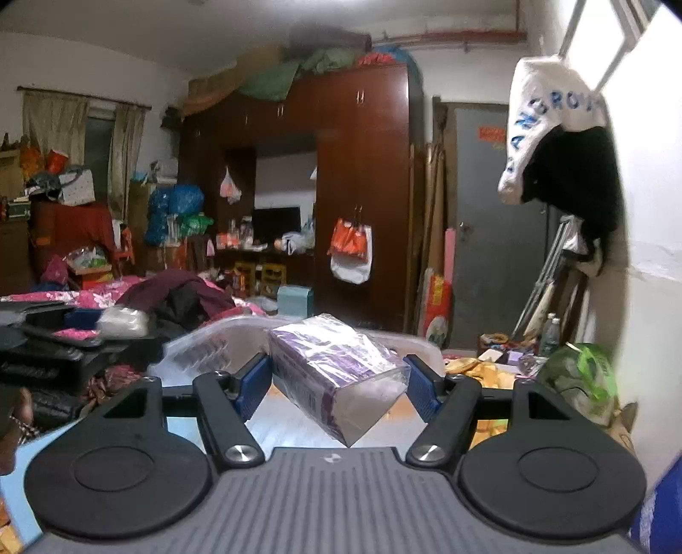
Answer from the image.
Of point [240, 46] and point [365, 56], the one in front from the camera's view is point [365, 56].
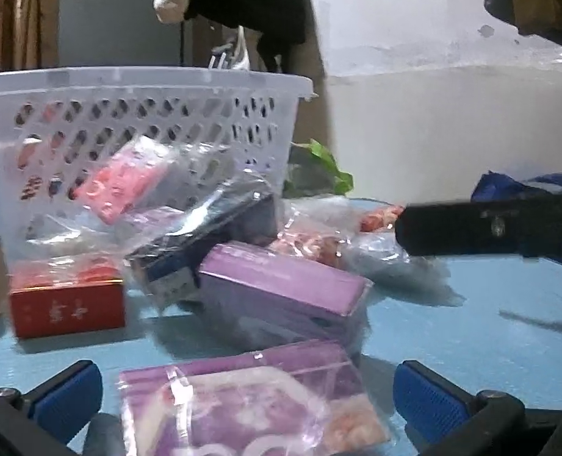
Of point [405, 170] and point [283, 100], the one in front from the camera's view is point [283, 100].
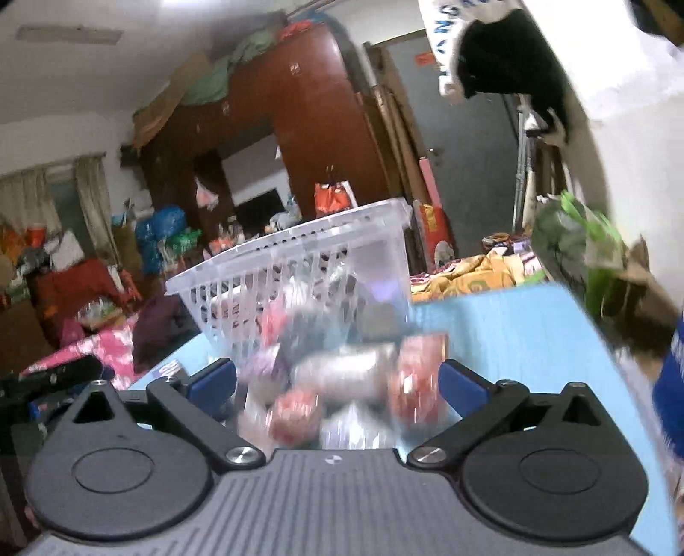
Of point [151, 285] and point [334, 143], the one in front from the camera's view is point [334, 143].
